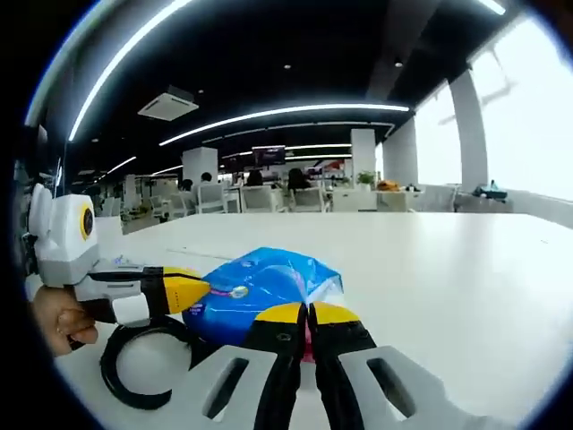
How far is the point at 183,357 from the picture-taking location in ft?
0.394

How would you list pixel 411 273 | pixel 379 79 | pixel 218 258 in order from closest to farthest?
1. pixel 411 273
2. pixel 218 258
3. pixel 379 79

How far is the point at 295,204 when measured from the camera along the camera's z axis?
2779 millimetres

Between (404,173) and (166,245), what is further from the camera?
(404,173)

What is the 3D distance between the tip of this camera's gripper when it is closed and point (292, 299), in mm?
21

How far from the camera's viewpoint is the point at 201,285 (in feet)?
0.485

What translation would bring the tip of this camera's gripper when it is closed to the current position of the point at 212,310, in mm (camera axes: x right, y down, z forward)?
(-86, 21, 3)

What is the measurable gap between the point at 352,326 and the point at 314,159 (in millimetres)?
5873

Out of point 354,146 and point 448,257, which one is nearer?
point 448,257

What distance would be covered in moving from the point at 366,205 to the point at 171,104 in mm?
4036

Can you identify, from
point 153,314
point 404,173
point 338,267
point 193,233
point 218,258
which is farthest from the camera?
point 404,173

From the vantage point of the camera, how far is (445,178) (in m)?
2.706

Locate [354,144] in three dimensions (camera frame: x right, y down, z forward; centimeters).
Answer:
(157.8, -228.0, 544.7)

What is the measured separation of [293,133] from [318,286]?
19.711 feet

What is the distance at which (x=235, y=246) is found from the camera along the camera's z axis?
0.465 meters

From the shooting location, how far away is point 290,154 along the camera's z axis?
5623mm

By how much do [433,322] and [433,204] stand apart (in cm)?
217.2

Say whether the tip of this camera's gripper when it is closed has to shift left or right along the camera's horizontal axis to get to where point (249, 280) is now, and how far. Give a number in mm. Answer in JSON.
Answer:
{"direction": "left", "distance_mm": 58}

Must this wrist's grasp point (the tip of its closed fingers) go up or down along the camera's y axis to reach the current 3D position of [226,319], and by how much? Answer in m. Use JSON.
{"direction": "down", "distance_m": 0.024}

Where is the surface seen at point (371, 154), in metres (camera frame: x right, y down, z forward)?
(2.101, -1.972, 5.399)

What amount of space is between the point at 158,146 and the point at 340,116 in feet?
17.717

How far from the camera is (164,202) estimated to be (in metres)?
3.825

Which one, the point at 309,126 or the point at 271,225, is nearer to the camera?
the point at 271,225

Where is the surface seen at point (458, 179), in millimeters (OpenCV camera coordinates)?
(2524, -628, 2274)

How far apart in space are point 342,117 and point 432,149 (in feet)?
9.041

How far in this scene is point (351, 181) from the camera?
564.2cm

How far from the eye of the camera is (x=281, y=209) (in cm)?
275.3
